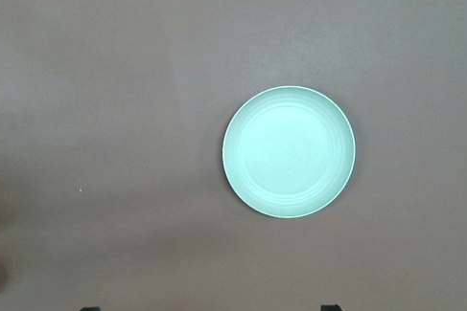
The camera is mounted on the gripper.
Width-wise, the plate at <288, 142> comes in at 0.22 m.
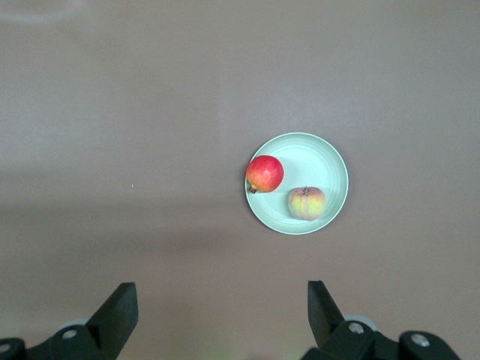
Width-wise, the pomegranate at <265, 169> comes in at 0.08 m.
